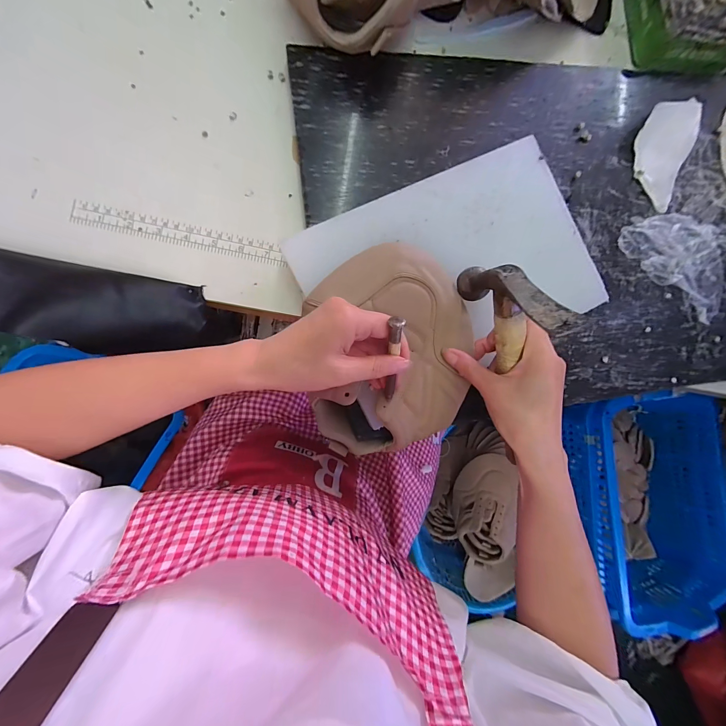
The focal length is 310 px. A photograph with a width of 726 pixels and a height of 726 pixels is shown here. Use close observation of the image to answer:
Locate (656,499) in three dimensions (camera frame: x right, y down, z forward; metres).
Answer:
(0.782, 0.363, 0.825)

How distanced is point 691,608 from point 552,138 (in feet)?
3.228

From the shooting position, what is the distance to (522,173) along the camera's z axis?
324 millimetres

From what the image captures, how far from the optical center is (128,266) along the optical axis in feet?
0.948

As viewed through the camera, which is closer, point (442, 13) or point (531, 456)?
point (531, 456)

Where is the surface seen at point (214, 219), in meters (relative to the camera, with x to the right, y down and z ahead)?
(-0.147, -0.143, 0.307)

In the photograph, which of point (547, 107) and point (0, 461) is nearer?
point (0, 461)

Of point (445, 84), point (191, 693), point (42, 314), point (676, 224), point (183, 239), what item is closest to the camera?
point (191, 693)

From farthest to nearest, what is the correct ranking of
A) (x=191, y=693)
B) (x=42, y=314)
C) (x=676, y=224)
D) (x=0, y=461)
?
(x=676, y=224) → (x=42, y=314) → (x=0, y=461) → (x=191, y=693)

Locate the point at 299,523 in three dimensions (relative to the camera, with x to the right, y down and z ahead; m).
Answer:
(-0.043, 0.109, 0.210)

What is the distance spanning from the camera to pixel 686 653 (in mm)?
1090

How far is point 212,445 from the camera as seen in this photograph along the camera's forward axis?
42.8 cm

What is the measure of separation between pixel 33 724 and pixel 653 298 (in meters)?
0.575

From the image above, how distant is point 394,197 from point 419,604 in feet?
1.157

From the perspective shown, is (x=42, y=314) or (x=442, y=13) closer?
(x=42, y=314)

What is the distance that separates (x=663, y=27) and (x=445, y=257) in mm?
381

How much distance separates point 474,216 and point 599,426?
61.5 centimetres

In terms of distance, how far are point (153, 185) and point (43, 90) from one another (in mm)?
112

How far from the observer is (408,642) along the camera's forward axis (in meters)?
0.201

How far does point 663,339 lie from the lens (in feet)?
1.225

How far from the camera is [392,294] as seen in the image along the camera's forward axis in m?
0.283

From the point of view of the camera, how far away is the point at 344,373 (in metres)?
0.228

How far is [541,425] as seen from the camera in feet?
0.803
